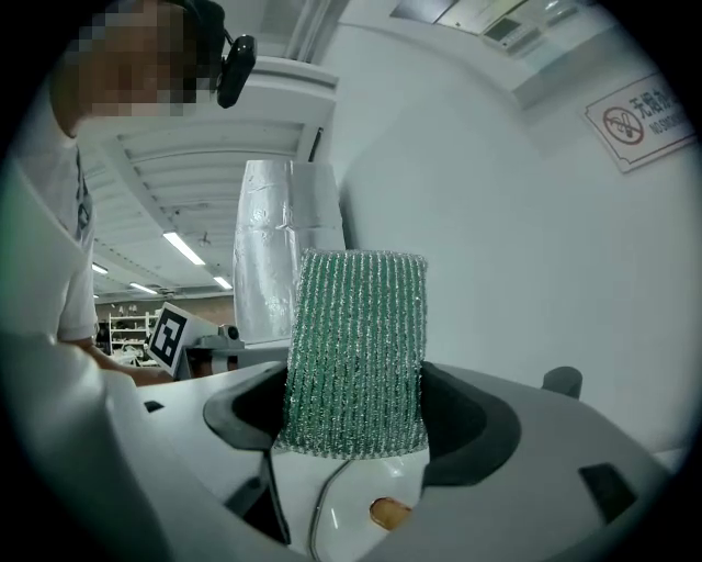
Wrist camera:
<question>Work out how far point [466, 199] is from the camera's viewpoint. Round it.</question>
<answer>roughly 0.26m</answer>
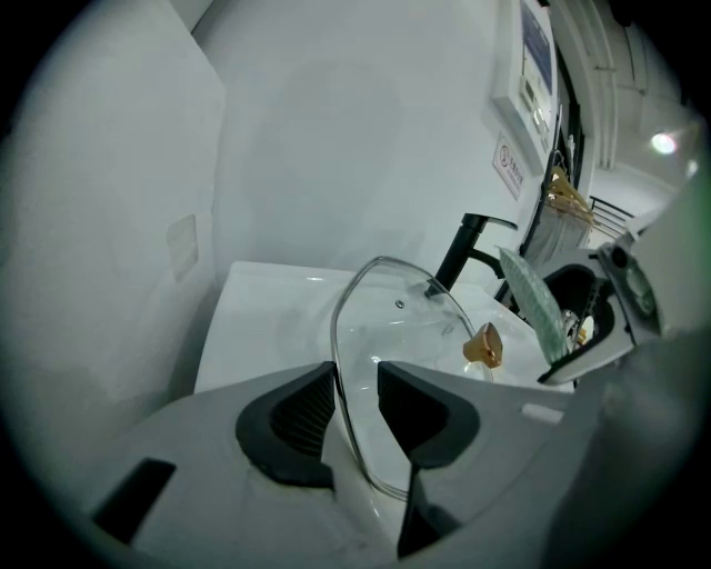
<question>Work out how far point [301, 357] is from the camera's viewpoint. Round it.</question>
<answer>roughly 0.14m</answer>
